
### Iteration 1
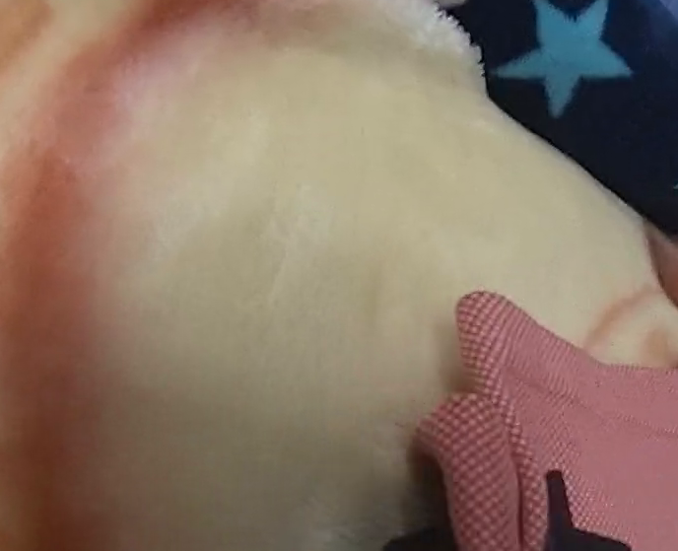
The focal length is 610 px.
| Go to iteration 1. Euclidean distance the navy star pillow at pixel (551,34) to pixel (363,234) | 143 millimeters |

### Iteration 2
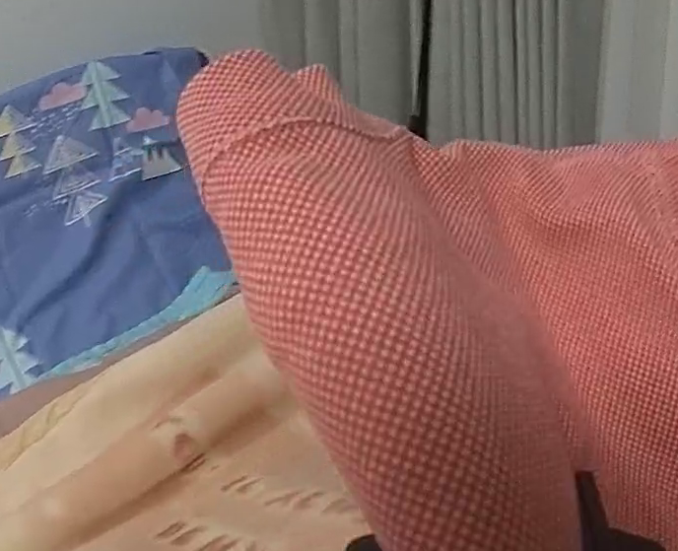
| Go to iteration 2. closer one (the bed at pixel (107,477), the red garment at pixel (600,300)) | The red garment |
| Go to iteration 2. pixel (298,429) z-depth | 590 millimeters |
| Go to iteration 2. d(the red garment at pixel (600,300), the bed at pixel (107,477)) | 498 millimeters |
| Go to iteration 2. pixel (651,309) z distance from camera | 132 millimeters |
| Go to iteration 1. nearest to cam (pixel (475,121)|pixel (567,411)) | Pixel (567,411) |
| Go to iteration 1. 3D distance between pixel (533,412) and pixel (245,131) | 86 millimeters |
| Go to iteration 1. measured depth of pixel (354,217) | 135 millimeters |
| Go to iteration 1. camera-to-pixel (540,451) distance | 113 millimeters |
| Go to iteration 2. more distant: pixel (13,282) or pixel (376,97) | Pixel (376,97) |
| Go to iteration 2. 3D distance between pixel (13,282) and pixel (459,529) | 1011 millimeters |
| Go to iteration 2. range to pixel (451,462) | 78 millimeters |
